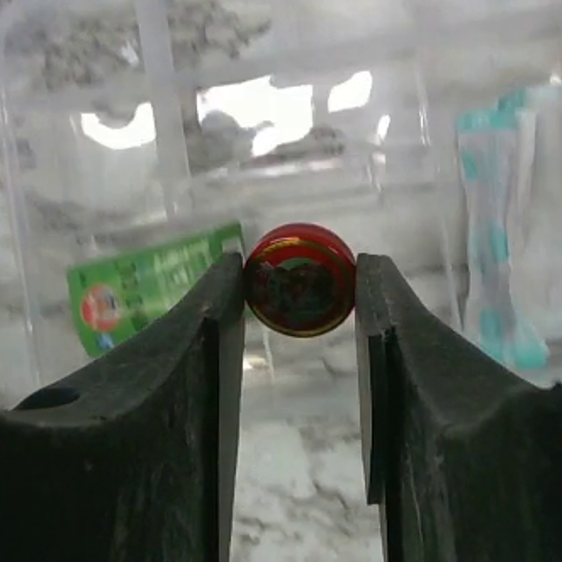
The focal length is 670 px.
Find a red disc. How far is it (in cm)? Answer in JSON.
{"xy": [299, 277], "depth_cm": 14.7}
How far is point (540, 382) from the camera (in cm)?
23.7
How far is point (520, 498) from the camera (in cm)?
3.8
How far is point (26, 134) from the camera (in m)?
0.255
